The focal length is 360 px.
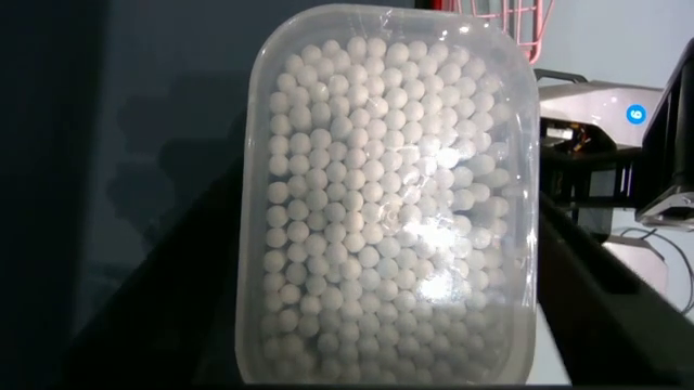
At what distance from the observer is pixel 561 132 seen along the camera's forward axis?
0.805 meters

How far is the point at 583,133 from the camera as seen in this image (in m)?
0.794

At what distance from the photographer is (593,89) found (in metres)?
0.768

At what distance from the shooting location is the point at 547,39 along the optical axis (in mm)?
867

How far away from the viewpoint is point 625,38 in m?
0.922

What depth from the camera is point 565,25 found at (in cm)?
87.2

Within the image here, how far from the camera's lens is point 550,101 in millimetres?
769

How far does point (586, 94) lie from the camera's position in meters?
0.766

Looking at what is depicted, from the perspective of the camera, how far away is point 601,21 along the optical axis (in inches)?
35.11
